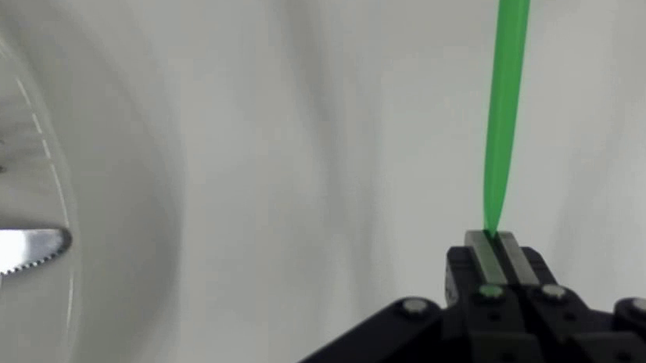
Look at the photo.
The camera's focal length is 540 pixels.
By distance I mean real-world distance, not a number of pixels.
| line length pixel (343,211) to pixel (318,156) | 2.4 centimeters |
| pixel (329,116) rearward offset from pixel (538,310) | 9.7 centimeters |
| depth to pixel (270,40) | 20.8 centimeters |
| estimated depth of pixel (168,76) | 21.2 centimeters |
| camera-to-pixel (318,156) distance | 21.2 centimeters |
